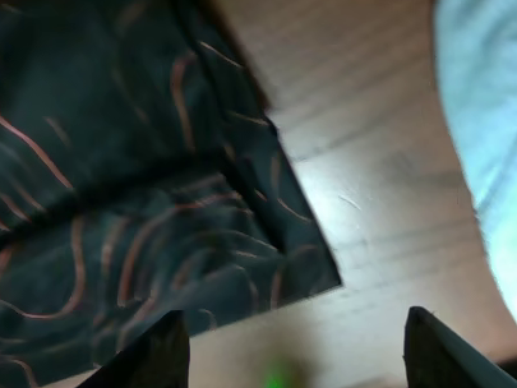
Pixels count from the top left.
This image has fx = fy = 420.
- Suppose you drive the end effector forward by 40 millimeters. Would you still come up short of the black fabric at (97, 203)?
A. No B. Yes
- B
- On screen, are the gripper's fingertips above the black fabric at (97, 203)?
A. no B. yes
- A
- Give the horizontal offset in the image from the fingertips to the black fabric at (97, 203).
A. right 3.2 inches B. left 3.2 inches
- B
